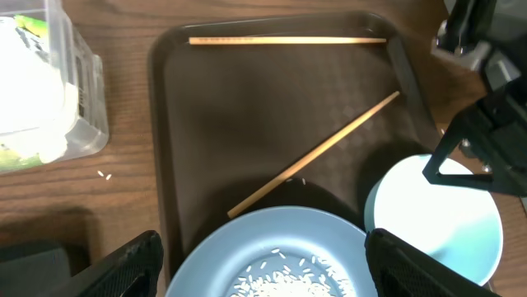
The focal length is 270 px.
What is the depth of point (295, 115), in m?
0.297
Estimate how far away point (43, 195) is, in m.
0.249
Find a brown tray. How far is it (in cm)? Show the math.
Pixel: (251, 102)
Edges: (156, 153), (433, 124)
Span in pixels = √((433 - 156)² + (153 - 124)²) = 279 px
Actual span ≈ 31.4 cm
Distance = focal length × actual span / span in pixels = 270 × 31.4 / 279 = 30.4 cm
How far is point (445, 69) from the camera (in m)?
0.339
